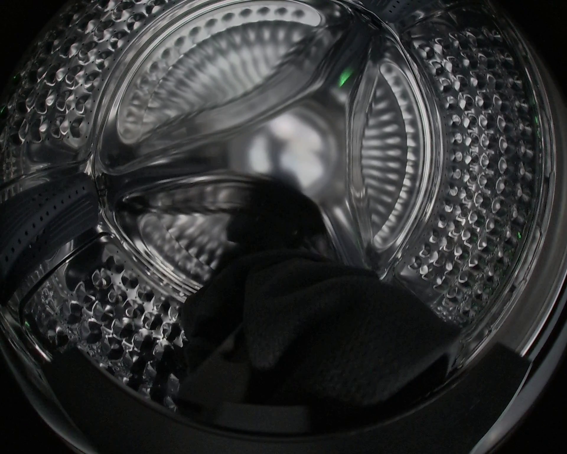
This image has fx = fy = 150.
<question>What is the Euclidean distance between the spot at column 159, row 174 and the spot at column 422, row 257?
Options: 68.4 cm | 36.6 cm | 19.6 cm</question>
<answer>36.6 cm</answer>
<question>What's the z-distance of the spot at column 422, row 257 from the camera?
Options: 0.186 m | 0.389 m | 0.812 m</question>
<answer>0.186 m</answer>
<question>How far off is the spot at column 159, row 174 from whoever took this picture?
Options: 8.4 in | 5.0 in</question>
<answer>5.0 in</answer>
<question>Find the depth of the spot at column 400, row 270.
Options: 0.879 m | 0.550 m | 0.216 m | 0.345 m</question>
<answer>0.216 m</answer>
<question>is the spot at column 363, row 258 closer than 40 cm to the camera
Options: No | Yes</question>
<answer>Yes</answer>
